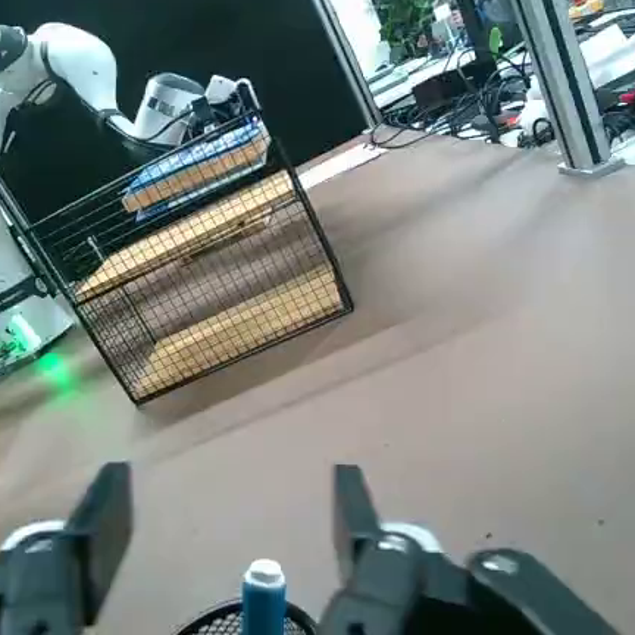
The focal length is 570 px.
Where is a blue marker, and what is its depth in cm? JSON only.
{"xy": [263, 581], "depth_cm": 16.4}
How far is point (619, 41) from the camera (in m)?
0.841
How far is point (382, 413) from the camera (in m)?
0.455
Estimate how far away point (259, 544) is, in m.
0.390
